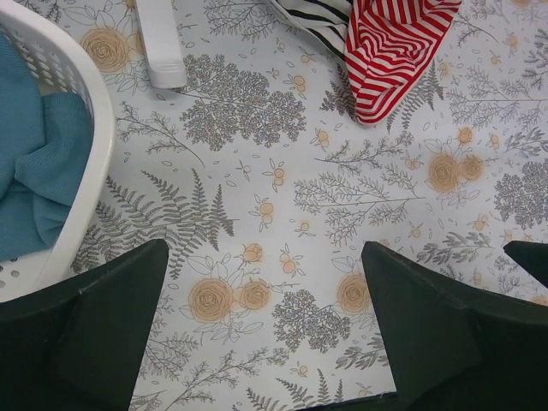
1. Let me know the depth of the basket seen at [101, 128].
A: 1.8 in
B: 3.8 in
C: 8.0 in
C: 8.0 in
2. Estimate, in the real 3D scene, the distance from the basket seen at [101, 128] to the surface at [421, 21].
A: 6.6 in
B: 12.0 in
B: 12.0 in
3. What's the camera's distance to the surface at [502, 105]?
A: 16.0 in
B: 9.9 in
A: 16.0 in
4. Which one's nearer, the surface at [160, 99] or the surface at [86, 329]?
A: the surface at [160, 99]
B: the surface at [86, 329]
B: the surface at [86, 329]
5. Which would the camera see as farther away: the surface at [156, 285] or the surface at [338, 307]?
A: the surface at [156, 285]
B: the surface at [338, 307]
B: the surface at [338, 307]
6. Tell me the distance from the camera to the surface at [294, 360].
A: 12.8 in
B: 7.7 in
A: 12.8 in
7. Estimate how far from the lens the surface at [421, 21] is.
A: 9.0 in
B: 6.4 in
C: 17.7 in
D: 12.6 in
D: 12.6 in
